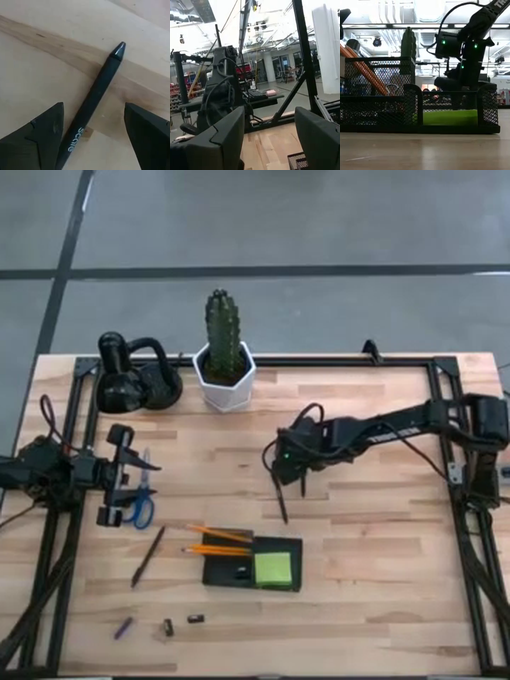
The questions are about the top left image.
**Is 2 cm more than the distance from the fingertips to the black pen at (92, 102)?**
yes

